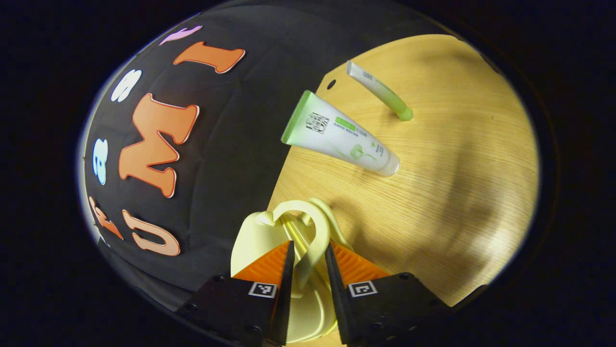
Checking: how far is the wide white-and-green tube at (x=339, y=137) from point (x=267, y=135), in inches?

About 15 in apart.

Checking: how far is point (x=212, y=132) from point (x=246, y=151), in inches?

About 5 in apart.

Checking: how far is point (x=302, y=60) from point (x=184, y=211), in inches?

About 30 in apart.

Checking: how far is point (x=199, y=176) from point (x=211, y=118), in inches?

About 8 in apart.

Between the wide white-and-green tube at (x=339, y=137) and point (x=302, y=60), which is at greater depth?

Point (x=302, y=60) is further away.

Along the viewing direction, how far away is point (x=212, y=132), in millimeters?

Depth: 388 mm.

